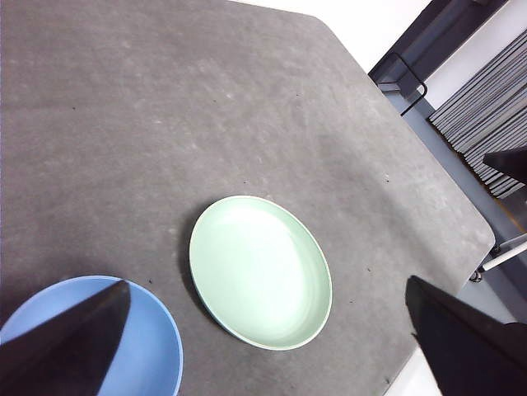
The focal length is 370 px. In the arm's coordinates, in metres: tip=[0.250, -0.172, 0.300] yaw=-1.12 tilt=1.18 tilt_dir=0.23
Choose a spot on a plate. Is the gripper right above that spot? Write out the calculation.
Plate: pixel (261, 271)
Going straight down, the gripper lands: below the image
Offset right in the image ≈ 0.126 m
Offset up in the image ≈ 0.197 m
Image right, in the arm's axes = (cos(yaw), sin(yaw)) = (cos(-1.12), sin(-1.12)) = (0.436, -0.900)
Image up, in the arm's axes = (-sin(yaw), cos(yaw)) = (0.900, 0.436)
Move = offset right · image right + offset up · image up = 0.126 · (0.436, -0.900) + 0.197 · (0.900, 0.436) = (0.232, -0.028) m
Goal = tip + move = (0.250, -0.172) + (0.232, -0.028) = (0.482, -0.200) m
Length of the move = √(0.232² + (-0.028)²) = 0.234 m
Lined up (within 0.02 m)? 0.234 ≥ 0.02, so no
